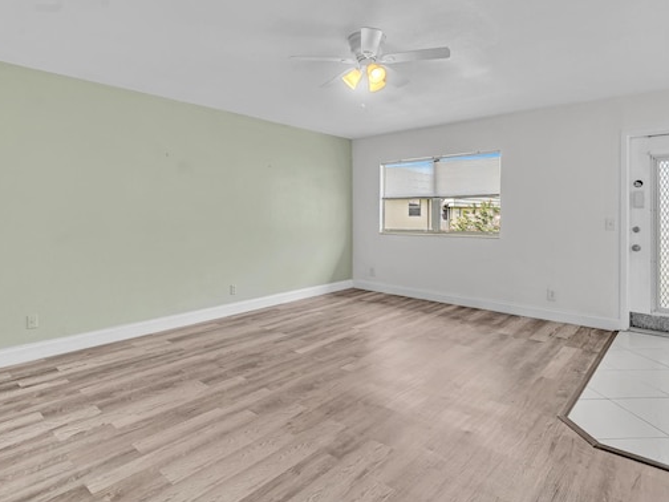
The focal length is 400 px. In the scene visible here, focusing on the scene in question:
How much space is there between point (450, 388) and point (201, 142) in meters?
3.71

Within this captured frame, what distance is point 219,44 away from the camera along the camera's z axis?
9.54 ft

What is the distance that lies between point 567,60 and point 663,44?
0.61 metres

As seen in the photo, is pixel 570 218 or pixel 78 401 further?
pixel 570 218

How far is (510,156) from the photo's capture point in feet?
16.6

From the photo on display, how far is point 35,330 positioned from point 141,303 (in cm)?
94

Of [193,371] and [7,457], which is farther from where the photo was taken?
[193,371]

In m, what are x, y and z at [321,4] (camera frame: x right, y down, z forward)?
(-0.08, -1.49, 2.35)

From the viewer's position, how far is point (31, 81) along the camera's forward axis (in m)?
3.35

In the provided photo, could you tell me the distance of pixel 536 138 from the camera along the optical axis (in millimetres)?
4845

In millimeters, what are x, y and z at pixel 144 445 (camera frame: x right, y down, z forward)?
(-1058, 1075, 2211)

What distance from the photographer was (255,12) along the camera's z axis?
8.02 ft

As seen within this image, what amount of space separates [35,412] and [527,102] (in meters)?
5.31

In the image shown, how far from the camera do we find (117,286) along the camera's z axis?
3994mm

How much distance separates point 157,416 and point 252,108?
3.50 meters

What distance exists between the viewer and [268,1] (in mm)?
2324

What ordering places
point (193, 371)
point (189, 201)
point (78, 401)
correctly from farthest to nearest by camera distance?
point (189, 201)
point (193, 371)
point (78, 401)

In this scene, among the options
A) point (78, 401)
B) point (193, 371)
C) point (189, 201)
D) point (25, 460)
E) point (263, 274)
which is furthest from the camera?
point (263, 274)

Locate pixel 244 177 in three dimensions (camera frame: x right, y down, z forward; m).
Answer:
(-1.17, -0.96, 5.11)

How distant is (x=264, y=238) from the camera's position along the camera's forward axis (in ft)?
17.8

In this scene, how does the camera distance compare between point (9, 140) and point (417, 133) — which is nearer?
point (9, 140)

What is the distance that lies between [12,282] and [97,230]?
0.81m

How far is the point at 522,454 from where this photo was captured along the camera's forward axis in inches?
85.8
